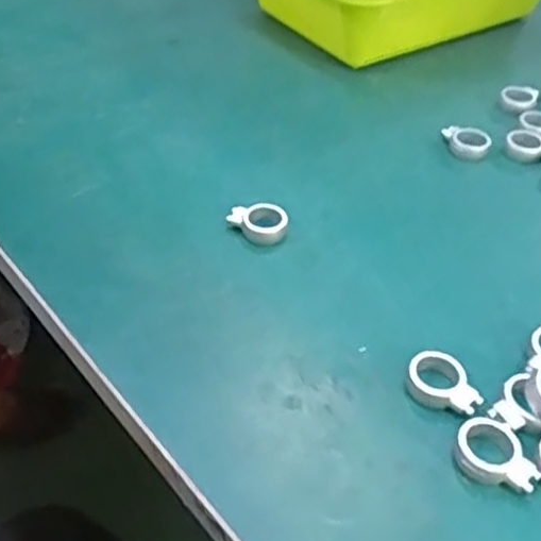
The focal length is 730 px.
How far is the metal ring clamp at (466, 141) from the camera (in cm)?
49.3
